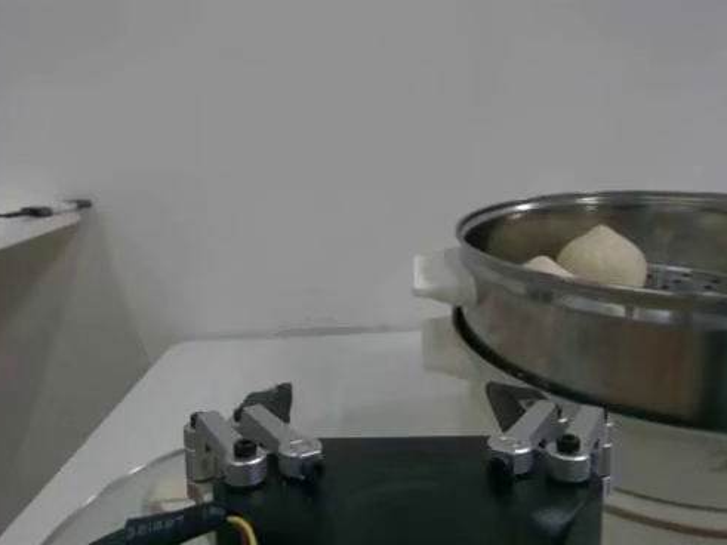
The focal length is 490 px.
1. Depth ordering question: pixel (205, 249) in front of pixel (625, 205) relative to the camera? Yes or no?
No.
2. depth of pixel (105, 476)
45.9 cm or so.
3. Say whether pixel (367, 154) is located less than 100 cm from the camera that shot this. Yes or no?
Yes.
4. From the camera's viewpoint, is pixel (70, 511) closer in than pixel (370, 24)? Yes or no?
Yes.
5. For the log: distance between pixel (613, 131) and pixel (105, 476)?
Somewhere around 70.2 cm.
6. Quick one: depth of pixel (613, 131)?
Looks like 62.5 cm.
